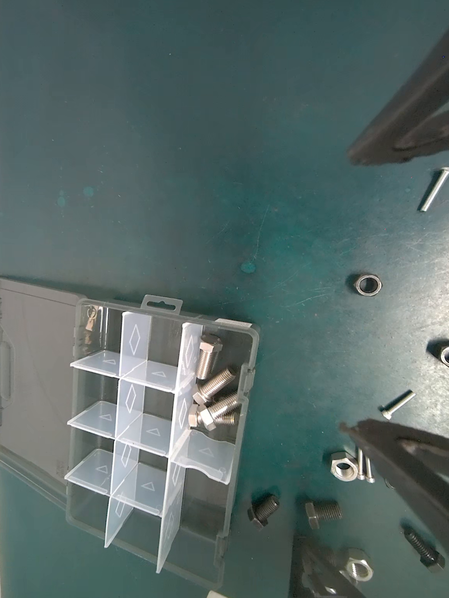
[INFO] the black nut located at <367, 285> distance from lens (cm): 26.5
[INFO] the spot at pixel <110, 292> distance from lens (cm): 34.7
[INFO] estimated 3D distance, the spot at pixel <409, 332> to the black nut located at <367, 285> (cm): 5.8
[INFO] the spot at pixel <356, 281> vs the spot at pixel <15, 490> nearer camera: spot at pixel <356, 281>
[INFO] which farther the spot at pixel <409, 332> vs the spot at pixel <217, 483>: spot at pixel <217, 483>
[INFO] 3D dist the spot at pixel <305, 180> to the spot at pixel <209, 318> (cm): 16.9
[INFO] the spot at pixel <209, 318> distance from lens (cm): 27.7
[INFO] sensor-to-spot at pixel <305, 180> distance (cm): 26.8
